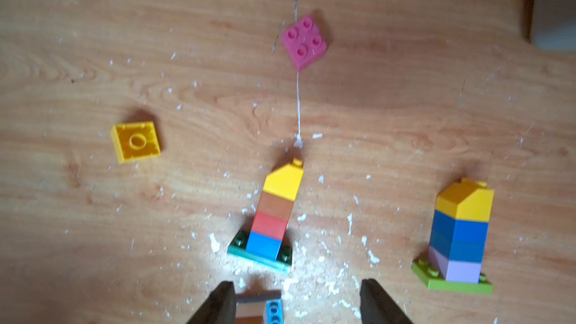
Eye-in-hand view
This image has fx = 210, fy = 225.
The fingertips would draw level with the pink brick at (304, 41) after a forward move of 16.1 cm.
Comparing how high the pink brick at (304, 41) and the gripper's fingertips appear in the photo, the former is higher.
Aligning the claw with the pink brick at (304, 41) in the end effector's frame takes 0.5 cm right and 9.9 cm up.
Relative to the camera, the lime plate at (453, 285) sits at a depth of 20.9 cm.
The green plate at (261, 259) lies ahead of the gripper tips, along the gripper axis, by 8.5 cm.
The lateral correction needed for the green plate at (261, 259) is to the left.
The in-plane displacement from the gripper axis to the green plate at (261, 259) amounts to 3.6 cm left and 7.7 cm down.
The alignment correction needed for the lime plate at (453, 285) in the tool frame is 15.2 cm right and 10.0 cm down.
